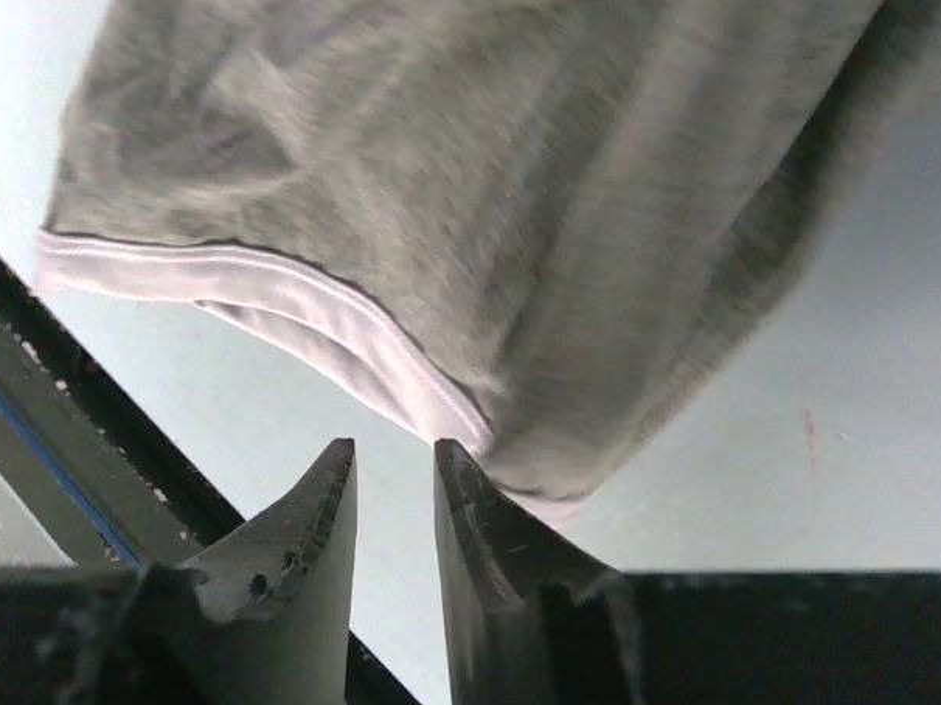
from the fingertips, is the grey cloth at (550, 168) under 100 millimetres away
yes
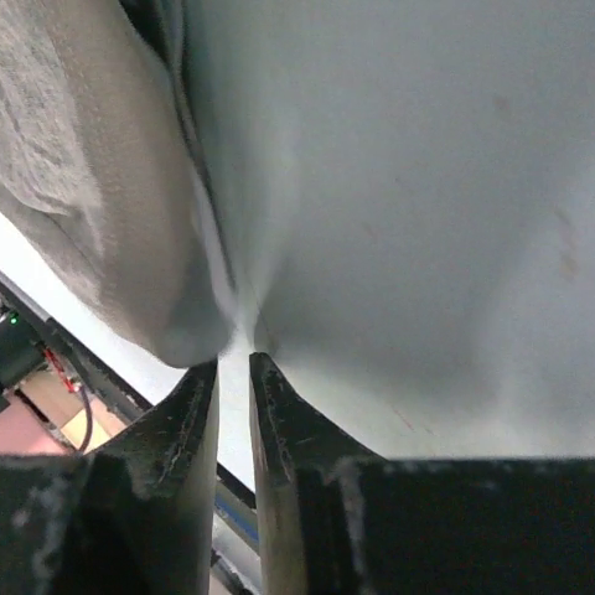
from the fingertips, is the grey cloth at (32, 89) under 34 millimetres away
no
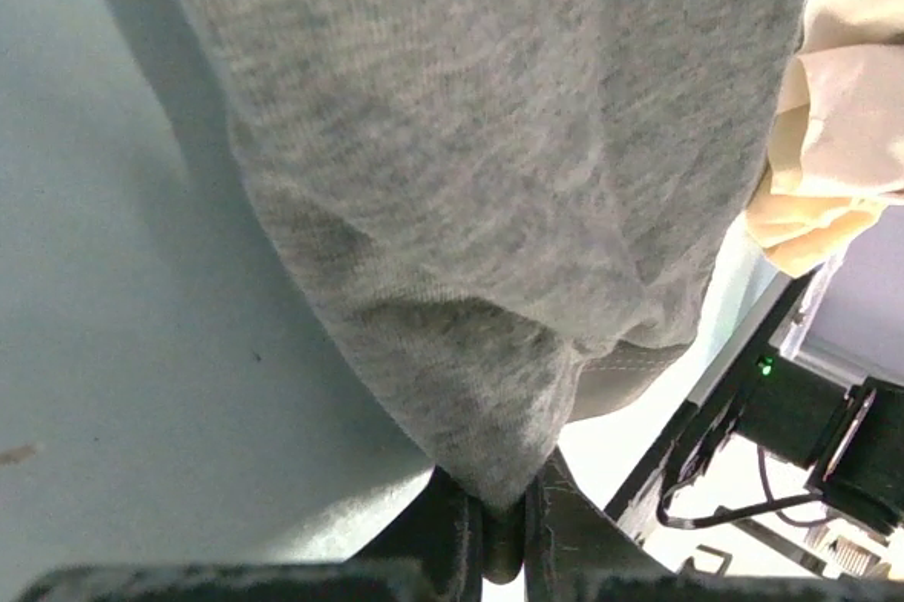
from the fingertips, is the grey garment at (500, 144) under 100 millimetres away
yes
